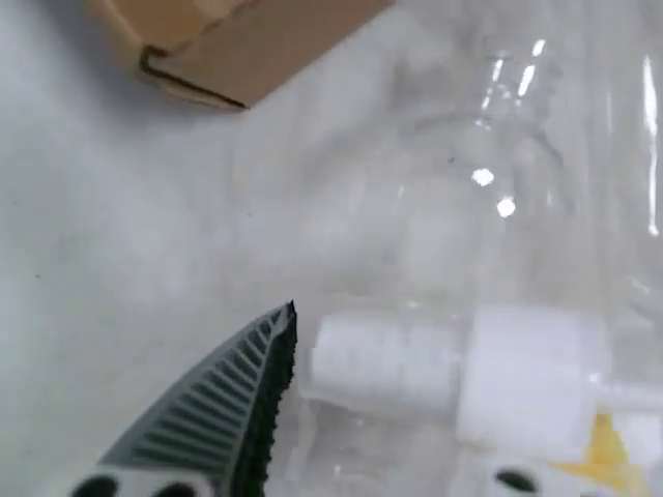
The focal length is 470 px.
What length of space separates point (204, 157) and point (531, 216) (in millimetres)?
90

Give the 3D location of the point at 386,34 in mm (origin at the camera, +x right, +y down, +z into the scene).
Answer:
(14, -55, 120)

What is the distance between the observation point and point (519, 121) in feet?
0.39

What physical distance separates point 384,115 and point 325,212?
1.18 inches

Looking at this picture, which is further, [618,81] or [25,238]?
[25,238]

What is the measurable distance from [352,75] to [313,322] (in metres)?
0.07

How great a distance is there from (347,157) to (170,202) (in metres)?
0.05

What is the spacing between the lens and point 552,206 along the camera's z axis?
0.398ft

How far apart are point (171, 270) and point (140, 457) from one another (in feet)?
0.22

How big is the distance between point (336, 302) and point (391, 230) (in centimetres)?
2.5

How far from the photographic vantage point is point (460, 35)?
118 mm

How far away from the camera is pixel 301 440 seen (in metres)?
0.14

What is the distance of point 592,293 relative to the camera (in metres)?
0.12

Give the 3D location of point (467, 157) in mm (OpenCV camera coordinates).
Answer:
(35, -24, 122)

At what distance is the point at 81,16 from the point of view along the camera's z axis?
5.12 inches

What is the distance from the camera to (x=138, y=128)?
0.13 meters

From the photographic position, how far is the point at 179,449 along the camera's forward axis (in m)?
0.08

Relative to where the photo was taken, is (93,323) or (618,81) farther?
(93,323)

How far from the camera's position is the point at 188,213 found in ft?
0.44

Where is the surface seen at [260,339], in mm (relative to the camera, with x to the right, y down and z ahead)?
(-17, 21, 112)

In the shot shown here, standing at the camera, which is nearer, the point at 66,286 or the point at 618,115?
the point at 618,115
